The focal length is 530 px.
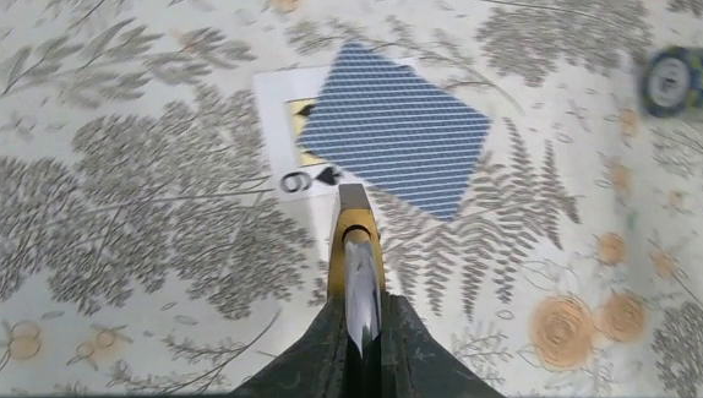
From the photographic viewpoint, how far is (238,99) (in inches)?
9.97

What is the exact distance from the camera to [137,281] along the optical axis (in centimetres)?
23.0

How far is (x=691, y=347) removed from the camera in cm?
29.1

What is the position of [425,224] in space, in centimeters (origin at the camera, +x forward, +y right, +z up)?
(26.5, 3.8, -1.3)

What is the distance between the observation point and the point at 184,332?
0.756 ft

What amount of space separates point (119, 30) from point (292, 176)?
0.100m

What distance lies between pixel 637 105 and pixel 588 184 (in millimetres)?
63

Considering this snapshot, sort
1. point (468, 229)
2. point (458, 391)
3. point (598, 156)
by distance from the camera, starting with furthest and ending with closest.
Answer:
point (598, 156) → point (468, 229) → point (458, 391)

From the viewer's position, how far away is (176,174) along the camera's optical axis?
0.791 feet

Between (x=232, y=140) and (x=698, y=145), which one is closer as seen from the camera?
(x=232, y=140)

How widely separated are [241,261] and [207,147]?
0.178ft

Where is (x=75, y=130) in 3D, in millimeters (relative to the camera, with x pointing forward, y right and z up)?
(235, -118, 29)

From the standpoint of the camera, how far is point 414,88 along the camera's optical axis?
0.904 ft

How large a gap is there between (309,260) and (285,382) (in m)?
0.168

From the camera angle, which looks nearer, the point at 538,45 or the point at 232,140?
the point at 232,140

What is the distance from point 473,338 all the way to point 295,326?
3.56 inches

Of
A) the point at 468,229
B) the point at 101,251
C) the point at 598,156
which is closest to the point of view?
the point at 101,251

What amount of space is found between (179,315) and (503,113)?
0.636 ft

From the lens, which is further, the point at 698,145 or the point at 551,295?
the point at 698,145

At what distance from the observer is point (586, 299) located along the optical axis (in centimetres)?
28.0

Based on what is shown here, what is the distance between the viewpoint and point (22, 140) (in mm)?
229

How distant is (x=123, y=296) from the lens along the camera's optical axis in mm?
227

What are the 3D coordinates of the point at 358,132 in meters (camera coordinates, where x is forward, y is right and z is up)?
(0.264, 0.004, 0.032)
